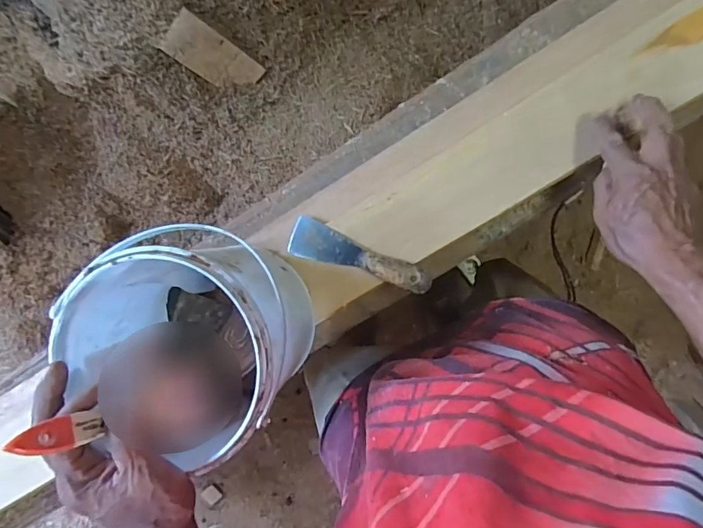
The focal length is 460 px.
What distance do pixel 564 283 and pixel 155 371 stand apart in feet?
3.598

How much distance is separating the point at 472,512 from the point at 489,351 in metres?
0.216

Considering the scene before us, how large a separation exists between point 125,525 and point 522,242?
3.589 ft

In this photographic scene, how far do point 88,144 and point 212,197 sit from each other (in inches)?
12.62

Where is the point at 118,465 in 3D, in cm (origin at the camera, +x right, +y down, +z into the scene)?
(-16.8, 14.5, 33.4)

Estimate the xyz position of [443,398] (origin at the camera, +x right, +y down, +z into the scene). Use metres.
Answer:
(0.065, 0.095, 0.325)

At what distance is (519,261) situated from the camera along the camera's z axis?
1.216 m

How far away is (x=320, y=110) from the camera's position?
894 mm

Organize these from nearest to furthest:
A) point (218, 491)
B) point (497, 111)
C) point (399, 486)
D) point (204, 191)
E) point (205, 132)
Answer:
point (399, 486) → point (497, 111) → point (205, 132) → point (204, 191) → point (218, 491)

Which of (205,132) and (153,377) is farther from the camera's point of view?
(205,132)

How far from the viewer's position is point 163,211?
3.873 feet

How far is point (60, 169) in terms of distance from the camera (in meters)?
1.161

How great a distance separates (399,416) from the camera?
35.1 centimetres

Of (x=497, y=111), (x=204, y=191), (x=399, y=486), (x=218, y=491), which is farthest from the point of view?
(x=218, y=491)

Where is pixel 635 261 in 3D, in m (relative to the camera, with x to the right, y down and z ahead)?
(0.258, -0.003, 0.416)

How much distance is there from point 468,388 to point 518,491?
0.300 ft

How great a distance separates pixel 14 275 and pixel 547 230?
144.8 cm

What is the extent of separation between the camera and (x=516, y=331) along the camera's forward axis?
477 millimetres

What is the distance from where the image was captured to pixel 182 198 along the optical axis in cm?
115.2

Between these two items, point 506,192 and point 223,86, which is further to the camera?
point 223,86

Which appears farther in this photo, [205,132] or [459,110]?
[205,132]

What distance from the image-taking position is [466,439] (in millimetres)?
274

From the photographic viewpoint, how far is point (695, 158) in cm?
123.4
